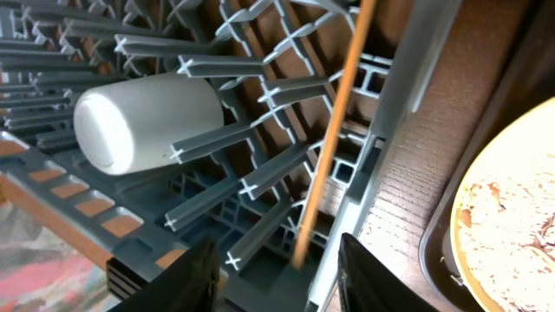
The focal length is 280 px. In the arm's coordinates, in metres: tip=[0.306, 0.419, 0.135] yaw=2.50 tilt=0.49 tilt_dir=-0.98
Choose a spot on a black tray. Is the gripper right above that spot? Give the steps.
Black tray: pixel (526, 83)
Spot straight below the gripper: (353, 162)
Offset right in the image ≈ 0.090 m
Offset up in the image ≈ 0.056 m
Image right, in the arm's axes = (cos(yaw), sin(yaw)) = (cos(2.50), sin(2.50)) = (-0.801, 0.598)
Image up, in the arm's axes = (-sin(yaw), cos(yaw)) = (-0.598, -0.801)
Move = offset right × image right + offset up × image up = 0.090 × (-0.801, 0.598) + 0.056 × (-0.598, -0.801) = (-0.106, 0.009) m
Target = tip + move = (0.306, 0.419) + (-0.106, 0.009) = (0.200, 0.428) m
Distance to move = √((-0.106)² + 0.009²) = 0.106 m
Lined up (within 0.02 m)? 0.106 ≥ 0.02, so no
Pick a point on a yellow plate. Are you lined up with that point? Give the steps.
Yellow plate: pixel (523, 144)
Spot straight below the gripper: (353, 162)
Offset right in the image ≈ 0.093 m
Offset up in the image ≈ 0.022 m
Image right, in the arm's axes = (cos(yaw), sin(yaw)) = (cos(2.50), sin(2.50)) = (-0.801, 0.598)
Image up, in the arm's axes = (-sin(yaw), cos(yaw)) = (-0.598, -0.801)
Move = offset right × image right + offset up × image up = 0.093 × (-0.801, 0.598) + 0.022 × (-0.598, -0.801) = (-0.088, 0.038) m
Target = tip + move = (0.306, 0.419) + (-0.088, 0.038) = (0.218, 0.457) m
Distance to move = √((-0.088)² + 0.038²) = 0.096 m
Lined up (within 0.02 m)? 0.096 ≥ 0.02, so no
